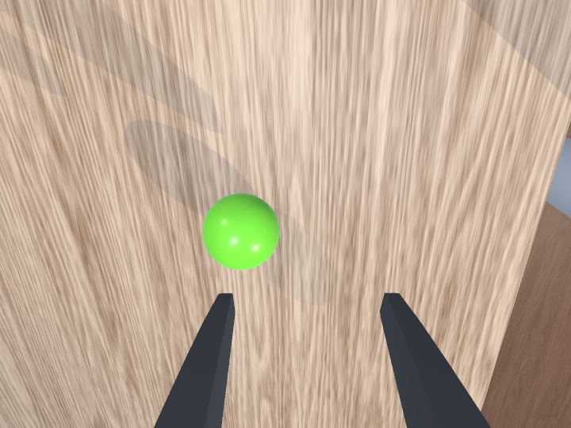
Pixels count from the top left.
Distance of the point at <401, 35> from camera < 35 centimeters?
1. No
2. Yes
2
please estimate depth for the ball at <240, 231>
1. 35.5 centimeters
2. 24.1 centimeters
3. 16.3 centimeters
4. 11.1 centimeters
3
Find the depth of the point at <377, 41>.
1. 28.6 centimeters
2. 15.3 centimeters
2
